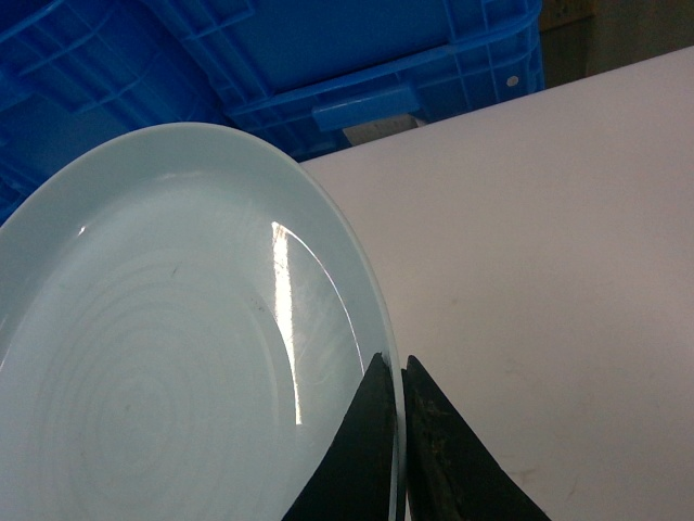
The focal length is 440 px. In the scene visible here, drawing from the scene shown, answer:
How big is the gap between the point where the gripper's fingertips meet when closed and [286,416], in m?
0.03

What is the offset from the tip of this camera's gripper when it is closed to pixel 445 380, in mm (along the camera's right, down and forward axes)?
(50, 50, 182)

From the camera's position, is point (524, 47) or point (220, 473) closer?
point (220, 473)

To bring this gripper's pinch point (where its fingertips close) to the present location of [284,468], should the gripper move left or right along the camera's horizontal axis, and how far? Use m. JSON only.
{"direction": "left", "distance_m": 0.026}

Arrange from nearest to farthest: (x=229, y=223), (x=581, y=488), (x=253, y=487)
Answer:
(x=253, y=487), (x=229, y=223), (x=581, y=488)

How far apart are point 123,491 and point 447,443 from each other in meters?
0.10

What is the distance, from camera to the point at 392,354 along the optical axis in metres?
0.09

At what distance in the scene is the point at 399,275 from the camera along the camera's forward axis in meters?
0.34

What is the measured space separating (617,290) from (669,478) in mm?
106

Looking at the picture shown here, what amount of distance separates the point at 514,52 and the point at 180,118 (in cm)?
31.5

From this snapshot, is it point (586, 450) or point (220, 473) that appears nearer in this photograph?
point (220, 473)

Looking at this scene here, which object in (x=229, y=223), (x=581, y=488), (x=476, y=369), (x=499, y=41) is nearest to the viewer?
(x=229, y=223)

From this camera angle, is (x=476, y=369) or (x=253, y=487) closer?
(x=253, y=487)

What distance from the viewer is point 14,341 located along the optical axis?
0.509ft

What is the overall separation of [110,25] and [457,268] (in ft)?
1.13

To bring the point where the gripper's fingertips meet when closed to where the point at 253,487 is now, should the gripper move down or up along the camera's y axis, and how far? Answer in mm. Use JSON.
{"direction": "down", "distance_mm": 32}

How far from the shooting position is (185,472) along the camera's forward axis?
0.385 feet

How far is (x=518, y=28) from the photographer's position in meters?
0.34

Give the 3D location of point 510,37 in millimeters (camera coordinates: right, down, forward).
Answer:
(127, -190, 352)

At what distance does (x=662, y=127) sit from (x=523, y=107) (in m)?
0.10

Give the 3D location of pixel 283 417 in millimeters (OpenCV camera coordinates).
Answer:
(-18, 38, 111)

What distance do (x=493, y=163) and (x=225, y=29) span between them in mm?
258

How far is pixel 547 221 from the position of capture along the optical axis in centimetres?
31.2

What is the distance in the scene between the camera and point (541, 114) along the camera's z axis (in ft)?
1.17

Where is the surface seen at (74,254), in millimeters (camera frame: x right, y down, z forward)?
(-103, -6, 159)

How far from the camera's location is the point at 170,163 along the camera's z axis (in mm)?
146

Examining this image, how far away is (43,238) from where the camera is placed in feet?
0.51
